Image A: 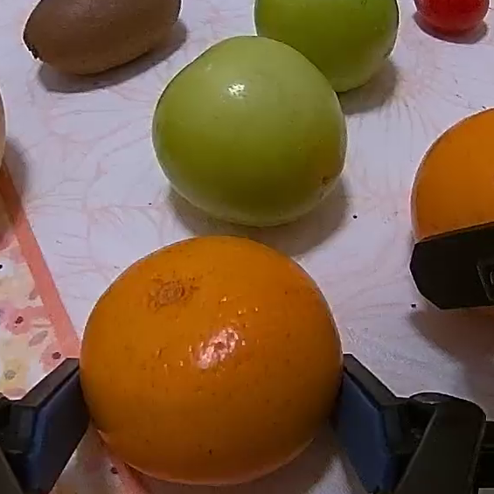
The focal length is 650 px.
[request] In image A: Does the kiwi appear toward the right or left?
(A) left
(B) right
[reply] A
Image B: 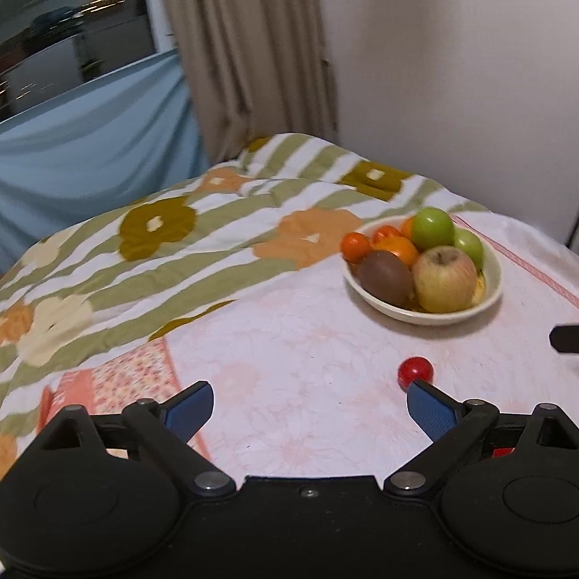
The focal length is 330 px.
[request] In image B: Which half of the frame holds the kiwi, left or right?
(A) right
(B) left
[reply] A
